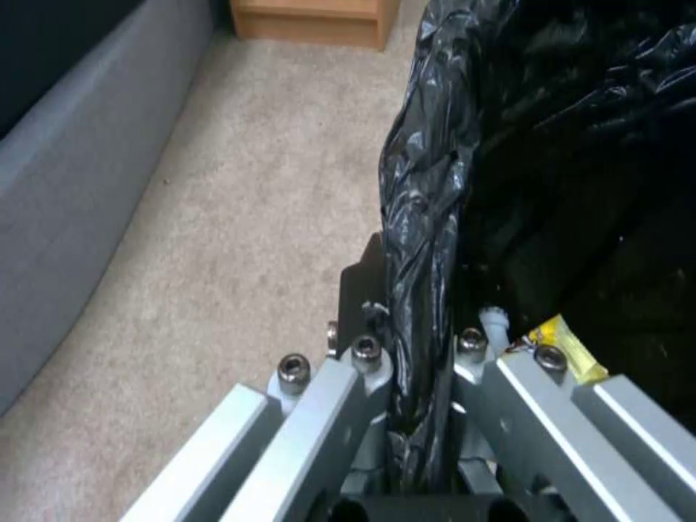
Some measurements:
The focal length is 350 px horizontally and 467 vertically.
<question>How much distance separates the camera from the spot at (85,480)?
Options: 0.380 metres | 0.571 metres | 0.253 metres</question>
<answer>0.380 metres</answer>
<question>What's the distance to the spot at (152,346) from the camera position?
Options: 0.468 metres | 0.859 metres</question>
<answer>0.468 metres</answer>
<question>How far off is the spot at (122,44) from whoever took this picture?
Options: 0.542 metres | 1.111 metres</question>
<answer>0.542 metres</answer>
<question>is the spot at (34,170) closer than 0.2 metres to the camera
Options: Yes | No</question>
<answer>No</answer>
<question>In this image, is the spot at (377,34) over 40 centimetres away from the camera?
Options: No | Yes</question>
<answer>Yes</answer>
